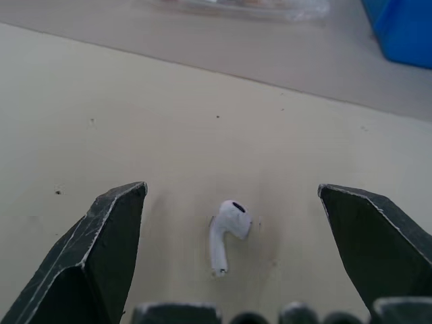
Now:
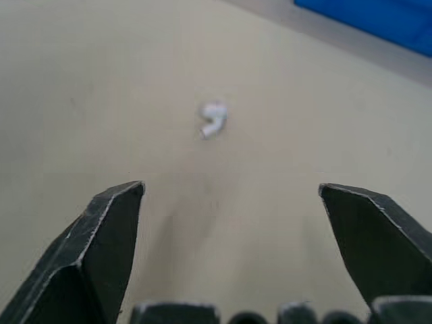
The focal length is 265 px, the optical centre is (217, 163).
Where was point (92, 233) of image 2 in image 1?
on the gripper
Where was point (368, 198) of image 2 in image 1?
on the gripper
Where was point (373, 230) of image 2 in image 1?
on the gripper
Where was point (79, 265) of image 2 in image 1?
on the gripper
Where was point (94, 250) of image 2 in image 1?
on the gripper
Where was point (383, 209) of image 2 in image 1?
on the gripper
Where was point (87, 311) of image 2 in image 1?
on the gripper
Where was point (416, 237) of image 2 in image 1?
on the gripper
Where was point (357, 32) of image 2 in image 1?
out of view
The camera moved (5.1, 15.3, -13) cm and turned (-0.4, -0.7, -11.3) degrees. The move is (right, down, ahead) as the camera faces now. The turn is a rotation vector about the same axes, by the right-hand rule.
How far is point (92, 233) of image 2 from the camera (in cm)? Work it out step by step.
Match in image 1: it moves with the camera, so can't triangulate
Depth by eye ≈ 6.3 cm
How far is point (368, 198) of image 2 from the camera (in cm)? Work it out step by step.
Match in image 1: it moves with the camera, so can't triangulate
Depth by eye ≈ 7.4 cm
